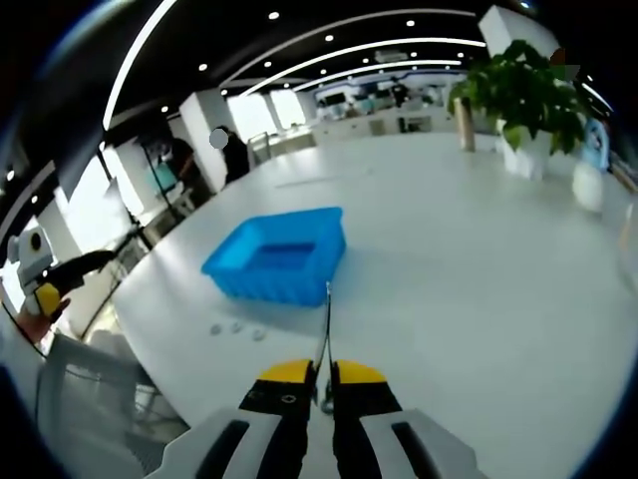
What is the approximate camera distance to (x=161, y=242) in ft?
2.12

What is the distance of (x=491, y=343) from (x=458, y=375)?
4.3cm

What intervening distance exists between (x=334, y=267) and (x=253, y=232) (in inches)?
6.39

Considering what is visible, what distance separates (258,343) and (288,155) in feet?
3.88

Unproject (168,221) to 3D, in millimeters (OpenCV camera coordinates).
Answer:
(-1890, -456, 2108)

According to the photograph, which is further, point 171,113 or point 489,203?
point 171,113

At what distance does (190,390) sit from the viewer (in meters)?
0.17

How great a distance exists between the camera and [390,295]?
7.92 inches

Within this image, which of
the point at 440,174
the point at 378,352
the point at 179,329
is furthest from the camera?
the point at 440,174

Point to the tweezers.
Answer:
(328, 321)

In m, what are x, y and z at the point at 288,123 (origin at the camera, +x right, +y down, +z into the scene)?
(-0.901, -3.735, 4.971)

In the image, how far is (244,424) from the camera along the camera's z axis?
4.8cm

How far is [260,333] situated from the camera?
0.21 meters

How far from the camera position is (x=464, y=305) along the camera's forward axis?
6.35 inches

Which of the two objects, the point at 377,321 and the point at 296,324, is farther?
the point at 296,324

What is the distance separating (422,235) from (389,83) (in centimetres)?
563.2

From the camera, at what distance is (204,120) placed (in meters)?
2.85

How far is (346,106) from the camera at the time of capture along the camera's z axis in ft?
13.85
